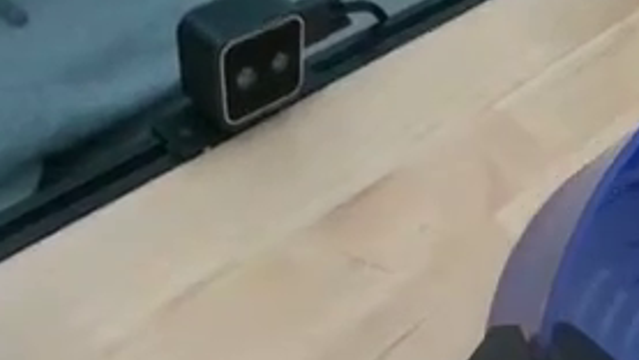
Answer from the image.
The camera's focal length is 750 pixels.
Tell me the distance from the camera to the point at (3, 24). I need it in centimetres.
60 cm.

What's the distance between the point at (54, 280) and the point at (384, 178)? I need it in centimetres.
14 cm.

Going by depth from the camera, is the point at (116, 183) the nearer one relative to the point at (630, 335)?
No.

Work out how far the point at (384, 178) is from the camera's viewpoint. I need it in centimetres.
33 cm.

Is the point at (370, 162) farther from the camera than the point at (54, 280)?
Yes.

